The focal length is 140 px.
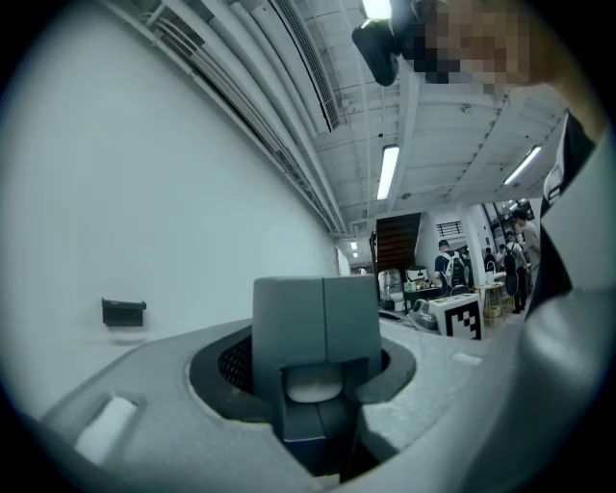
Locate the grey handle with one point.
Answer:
(318,323)

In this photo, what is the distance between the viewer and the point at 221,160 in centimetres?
91.5

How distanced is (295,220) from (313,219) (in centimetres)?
92.5

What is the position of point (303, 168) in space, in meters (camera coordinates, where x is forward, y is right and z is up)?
(1.657, -0.004, 0.915)

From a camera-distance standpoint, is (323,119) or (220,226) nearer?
(220,226)

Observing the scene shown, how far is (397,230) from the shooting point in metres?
3.730

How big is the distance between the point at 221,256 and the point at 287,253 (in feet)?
2.889

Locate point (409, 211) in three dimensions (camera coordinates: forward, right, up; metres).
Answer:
(3.122, 2.634, 0.814)

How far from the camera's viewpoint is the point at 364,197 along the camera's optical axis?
2.922 metres

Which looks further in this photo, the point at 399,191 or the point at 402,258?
the point at 402,258

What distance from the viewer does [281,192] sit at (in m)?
1.773

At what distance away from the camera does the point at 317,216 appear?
3.185 m

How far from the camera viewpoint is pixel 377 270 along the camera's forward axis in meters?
4.448

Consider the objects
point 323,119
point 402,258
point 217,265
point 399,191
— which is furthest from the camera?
point 402,258

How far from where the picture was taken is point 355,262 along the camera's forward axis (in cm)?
450.8

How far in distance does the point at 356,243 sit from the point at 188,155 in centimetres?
438.2

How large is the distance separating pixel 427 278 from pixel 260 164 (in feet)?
15.023

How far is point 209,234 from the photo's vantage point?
30.76 inches
